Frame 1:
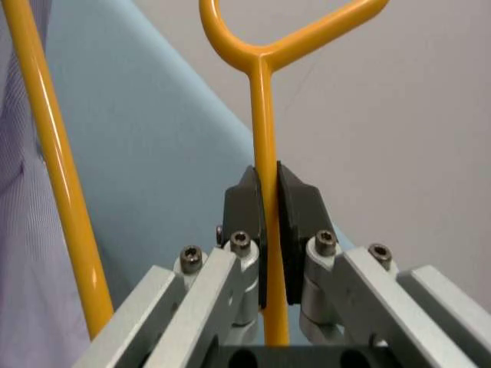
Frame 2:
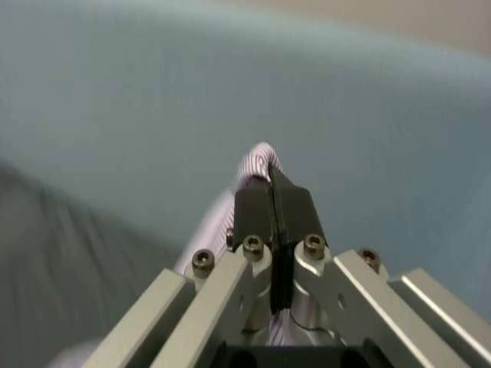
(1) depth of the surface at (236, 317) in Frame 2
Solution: 7.6 centimeters
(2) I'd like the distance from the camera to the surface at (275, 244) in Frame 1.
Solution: 12.3 centimeters
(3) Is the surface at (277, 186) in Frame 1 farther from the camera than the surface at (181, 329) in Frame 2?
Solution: yes
